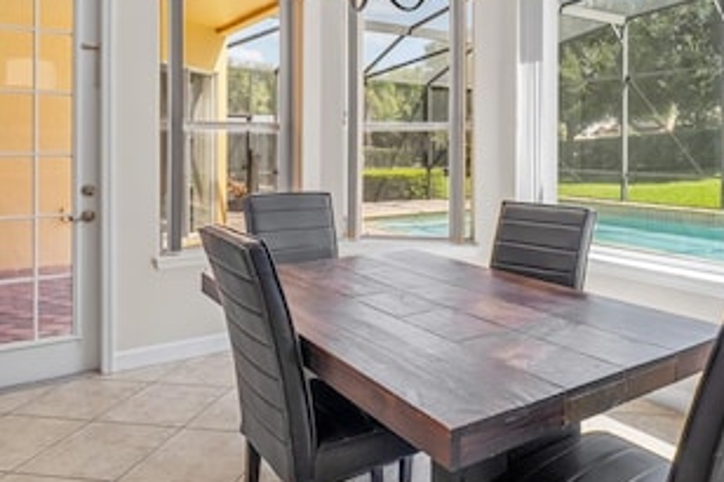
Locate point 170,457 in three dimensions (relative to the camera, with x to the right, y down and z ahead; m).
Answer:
(-0.75, 0.85, 2.91)

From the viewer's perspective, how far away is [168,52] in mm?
3875

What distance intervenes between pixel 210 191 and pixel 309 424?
8.88 ft

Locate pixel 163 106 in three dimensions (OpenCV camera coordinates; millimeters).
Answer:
(-1151, -818, 3924)

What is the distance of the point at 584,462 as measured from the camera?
63.4 inches

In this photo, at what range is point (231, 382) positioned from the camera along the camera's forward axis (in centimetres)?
370

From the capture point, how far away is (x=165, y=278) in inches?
157

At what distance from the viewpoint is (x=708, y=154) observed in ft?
12.3

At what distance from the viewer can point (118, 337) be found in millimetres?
3897

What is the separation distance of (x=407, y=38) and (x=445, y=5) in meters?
0.34

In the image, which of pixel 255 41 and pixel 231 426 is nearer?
pixel 231 426

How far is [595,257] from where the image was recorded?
3.44 metres

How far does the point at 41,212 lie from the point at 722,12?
3765 millimetres

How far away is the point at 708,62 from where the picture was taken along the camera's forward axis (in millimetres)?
3360

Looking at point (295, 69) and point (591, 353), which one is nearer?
point (591, 353)

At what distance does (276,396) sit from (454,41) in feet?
9.56

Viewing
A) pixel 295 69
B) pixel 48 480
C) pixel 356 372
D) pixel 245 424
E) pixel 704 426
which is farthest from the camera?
pixel 295 69

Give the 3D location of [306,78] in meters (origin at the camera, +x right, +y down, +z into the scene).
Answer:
(-0.35, -1.09, 4.23)

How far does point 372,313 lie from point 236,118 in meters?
2.54

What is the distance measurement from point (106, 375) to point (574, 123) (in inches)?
120

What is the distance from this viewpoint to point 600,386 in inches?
55.6

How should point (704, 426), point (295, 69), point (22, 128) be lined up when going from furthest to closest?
point (295, 69) > point (22, 128) > point (704, 426)

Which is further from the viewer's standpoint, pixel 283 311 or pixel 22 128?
pixel 22 128
